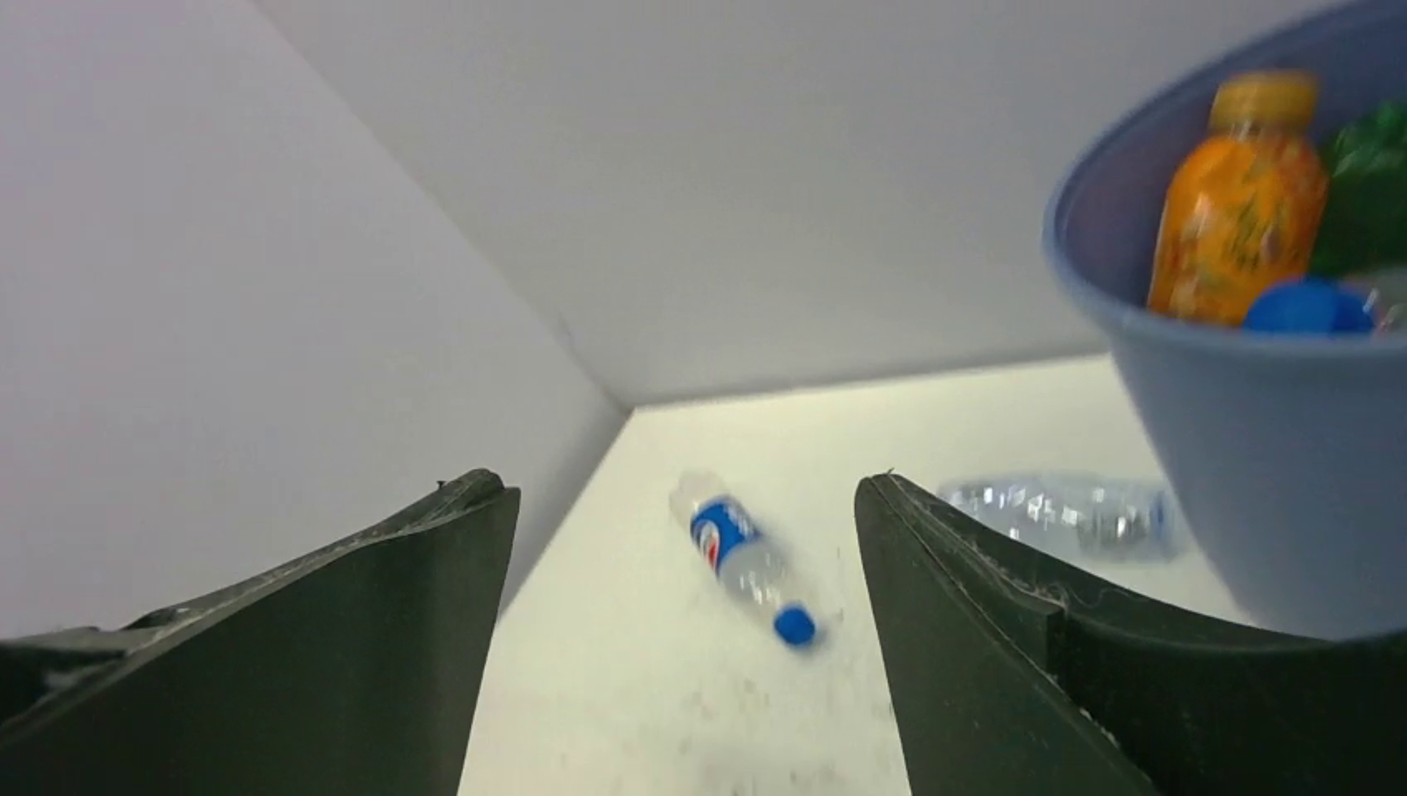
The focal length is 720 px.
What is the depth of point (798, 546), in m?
0.668
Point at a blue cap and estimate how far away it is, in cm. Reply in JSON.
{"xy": [1301, 307], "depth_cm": 22.3}
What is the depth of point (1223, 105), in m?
0.342
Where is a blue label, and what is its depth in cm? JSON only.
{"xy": [720, 529], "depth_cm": 66.1}
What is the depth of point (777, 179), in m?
0.653
